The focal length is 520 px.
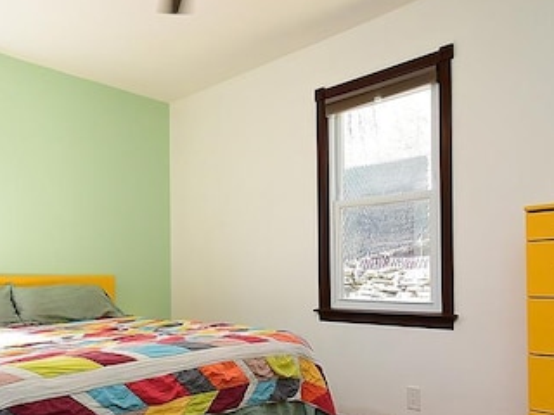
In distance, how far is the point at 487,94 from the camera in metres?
2.95

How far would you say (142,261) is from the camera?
4.30 m

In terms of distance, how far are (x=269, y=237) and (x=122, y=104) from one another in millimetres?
1704

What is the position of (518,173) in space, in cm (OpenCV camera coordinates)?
(117, -15, 281)

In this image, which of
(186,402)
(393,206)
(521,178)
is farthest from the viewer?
(393,206)

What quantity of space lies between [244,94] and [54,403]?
3.05 m

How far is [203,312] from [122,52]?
2.10 meters

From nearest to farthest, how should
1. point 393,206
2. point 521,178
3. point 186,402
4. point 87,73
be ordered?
1. point 186,402
2. point 521,178
3. point 393,206
4. point 87,73

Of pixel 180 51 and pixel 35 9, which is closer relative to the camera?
pixel 35 9

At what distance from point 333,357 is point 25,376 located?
2276 millimetres

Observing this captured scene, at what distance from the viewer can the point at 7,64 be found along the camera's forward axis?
3518mm

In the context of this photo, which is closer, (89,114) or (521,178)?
(521,178)

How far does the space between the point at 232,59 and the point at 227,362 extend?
246 centimetres

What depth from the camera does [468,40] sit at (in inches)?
119

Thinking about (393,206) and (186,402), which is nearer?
(186,402)

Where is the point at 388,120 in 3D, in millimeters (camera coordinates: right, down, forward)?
(653, -515, 3376)

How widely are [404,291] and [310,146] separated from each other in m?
1.15

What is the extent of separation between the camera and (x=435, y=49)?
315cm

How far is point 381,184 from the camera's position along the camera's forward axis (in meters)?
3.36

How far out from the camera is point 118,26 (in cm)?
325

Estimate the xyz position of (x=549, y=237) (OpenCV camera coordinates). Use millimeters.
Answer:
(1097, 140, 2313)

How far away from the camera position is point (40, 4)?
2.93 metres

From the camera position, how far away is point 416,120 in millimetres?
3262
